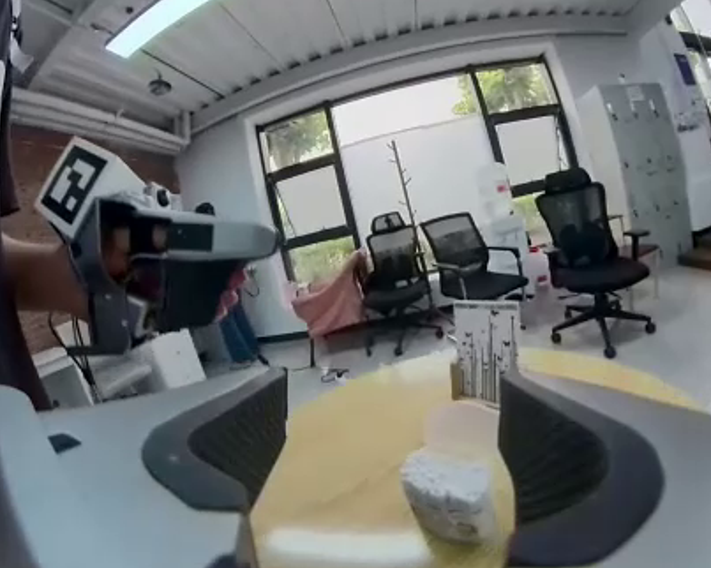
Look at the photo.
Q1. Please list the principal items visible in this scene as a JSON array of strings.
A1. ["gripper jaws", "second hand-held gripper with a black-and-white marker", "round yellow table", "white object on the table", "decorated upright holder", "black office chairs", "coat stand", "pink cloth", "windows", "grey lockers", "ceiling light"]

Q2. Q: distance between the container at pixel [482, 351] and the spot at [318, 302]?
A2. Looks like 1.93 meters.

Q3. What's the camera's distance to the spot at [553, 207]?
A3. Its depth is about 1.54 meters.

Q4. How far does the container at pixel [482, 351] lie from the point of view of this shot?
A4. It's about 0.32 meters away.

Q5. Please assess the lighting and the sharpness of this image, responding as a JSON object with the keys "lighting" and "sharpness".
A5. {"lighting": "bright, with daylight from the windows and a ceiling light", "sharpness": "somewhat soft, with limited fine detail"}

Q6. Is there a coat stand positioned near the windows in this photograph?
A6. Yes, a coat stand is positioned near the windows.

